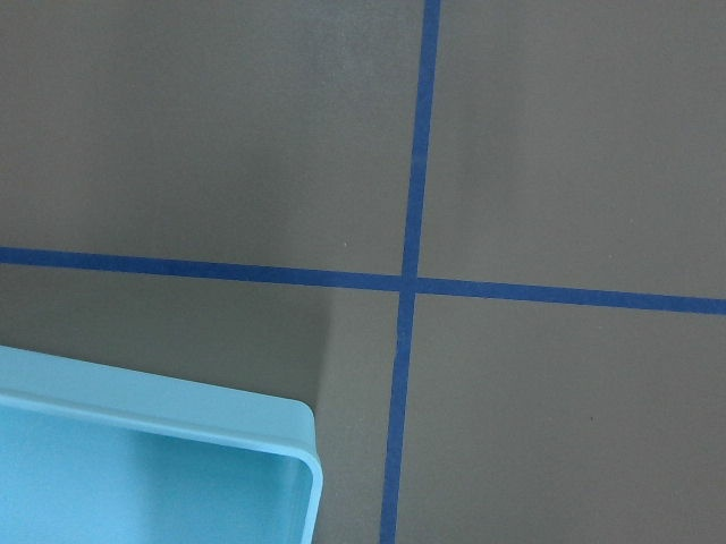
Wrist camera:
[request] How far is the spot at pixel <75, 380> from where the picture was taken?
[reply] 27.8 centimetres
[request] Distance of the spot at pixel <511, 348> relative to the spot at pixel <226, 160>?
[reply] 21.6 centimetres
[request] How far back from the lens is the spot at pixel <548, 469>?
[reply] 33.9 centimetres
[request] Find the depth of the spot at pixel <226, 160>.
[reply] 32.6 centimetres
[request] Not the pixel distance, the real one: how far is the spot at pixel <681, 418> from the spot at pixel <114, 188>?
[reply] 39.2 centimetres
